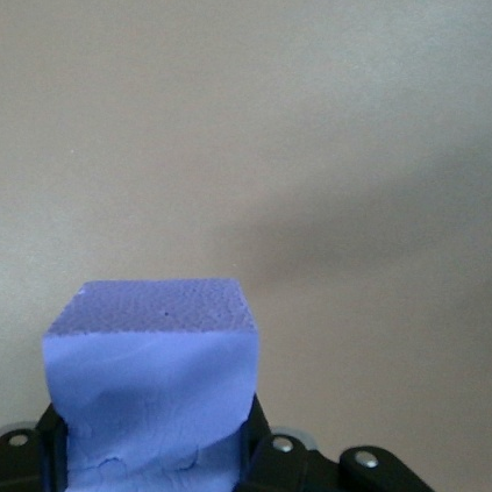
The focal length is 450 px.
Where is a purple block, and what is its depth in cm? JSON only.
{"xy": [151, 359], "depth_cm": 12.2}
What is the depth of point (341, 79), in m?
0.308
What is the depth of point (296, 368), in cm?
33.3
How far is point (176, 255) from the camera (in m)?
0.330
